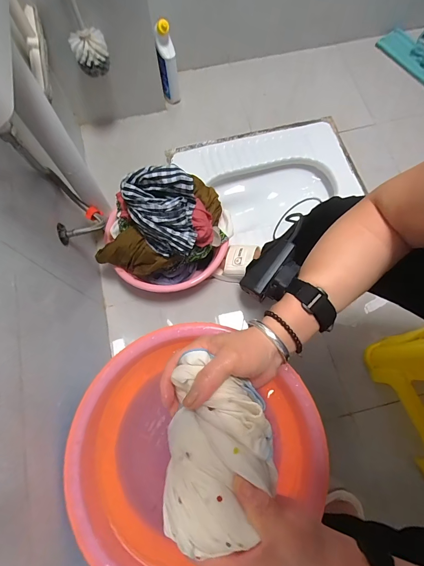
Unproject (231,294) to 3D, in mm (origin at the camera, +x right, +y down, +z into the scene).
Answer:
(53, 33, 825)

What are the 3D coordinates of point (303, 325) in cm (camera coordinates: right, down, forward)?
(9.3, 4.3, 30.9)

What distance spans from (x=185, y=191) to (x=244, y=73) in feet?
2.251

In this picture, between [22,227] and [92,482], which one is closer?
[92,482]

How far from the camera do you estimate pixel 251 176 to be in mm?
973

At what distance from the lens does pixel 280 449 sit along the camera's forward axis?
440mm

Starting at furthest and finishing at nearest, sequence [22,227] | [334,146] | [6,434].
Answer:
1. [334,146]
2. [22,227]
3. [6,434]

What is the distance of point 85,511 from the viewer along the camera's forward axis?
395 mm

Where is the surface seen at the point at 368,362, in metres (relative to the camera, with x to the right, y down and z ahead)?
(0.375, 0.192, 0.728)

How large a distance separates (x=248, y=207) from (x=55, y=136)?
2.022 ft

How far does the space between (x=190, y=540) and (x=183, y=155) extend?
3.011 ft

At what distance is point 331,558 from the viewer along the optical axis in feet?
0.813

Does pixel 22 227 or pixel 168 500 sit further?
pixel 22 227

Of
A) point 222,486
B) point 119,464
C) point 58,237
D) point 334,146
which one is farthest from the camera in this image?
point 334,146

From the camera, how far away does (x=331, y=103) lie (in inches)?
38.02

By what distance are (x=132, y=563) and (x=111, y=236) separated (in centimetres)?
61.4

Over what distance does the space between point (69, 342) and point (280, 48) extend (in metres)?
1.054

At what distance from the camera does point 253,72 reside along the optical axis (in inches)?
40.41

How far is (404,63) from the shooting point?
3.318ft

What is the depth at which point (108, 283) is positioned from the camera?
80.0cm

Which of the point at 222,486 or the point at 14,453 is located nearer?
the point at 222,486

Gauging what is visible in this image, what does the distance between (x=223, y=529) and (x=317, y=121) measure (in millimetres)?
1076

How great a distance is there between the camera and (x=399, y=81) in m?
0.989
